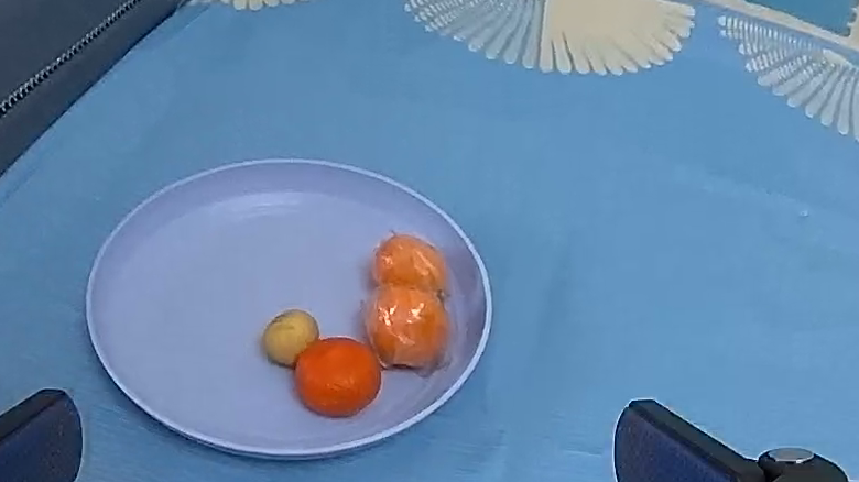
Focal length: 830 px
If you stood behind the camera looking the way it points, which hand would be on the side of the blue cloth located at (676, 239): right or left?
Right
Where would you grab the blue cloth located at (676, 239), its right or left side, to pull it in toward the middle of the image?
Left
